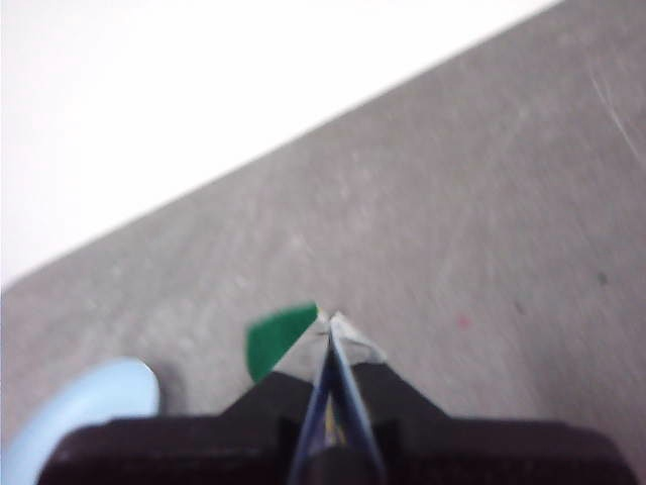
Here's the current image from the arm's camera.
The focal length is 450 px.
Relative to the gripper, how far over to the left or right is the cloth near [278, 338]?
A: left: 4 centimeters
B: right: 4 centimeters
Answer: A
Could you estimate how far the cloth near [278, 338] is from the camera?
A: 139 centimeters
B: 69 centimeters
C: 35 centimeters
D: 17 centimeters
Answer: C
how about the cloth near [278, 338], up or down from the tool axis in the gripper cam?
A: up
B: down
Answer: B
